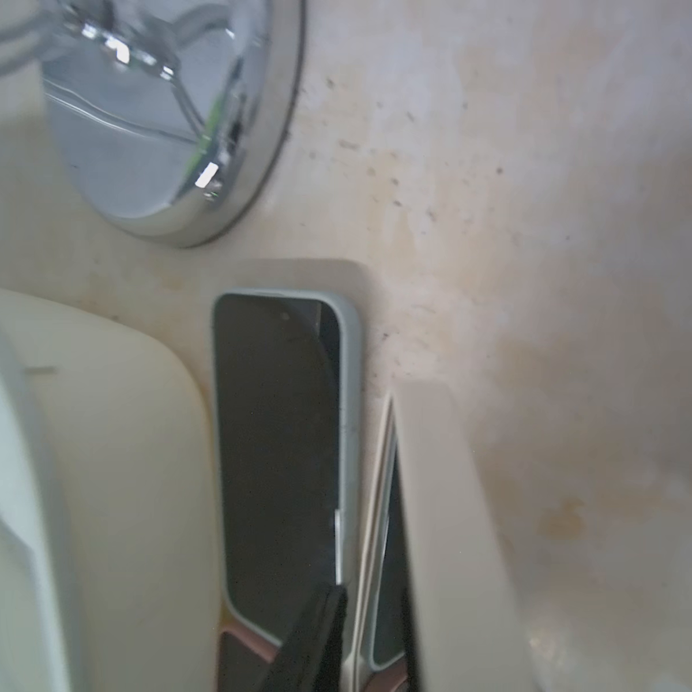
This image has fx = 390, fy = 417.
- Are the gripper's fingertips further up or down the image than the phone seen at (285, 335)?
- Down
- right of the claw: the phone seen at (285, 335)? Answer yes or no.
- No
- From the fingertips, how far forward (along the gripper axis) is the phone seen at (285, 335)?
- Approx. 8.1 cm
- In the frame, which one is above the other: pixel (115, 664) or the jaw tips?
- The jaw tips
